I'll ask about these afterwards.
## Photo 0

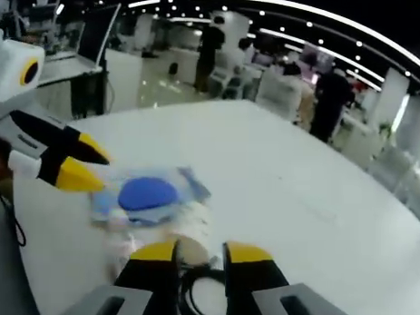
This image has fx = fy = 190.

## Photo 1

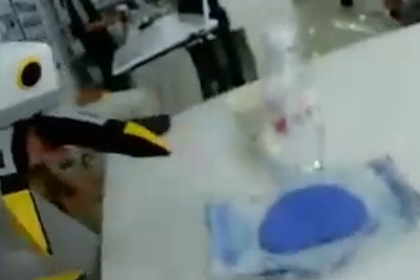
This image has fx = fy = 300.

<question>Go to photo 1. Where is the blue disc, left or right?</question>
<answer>Right.</answer>
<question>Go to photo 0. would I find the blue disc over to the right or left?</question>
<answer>Left.</answer>
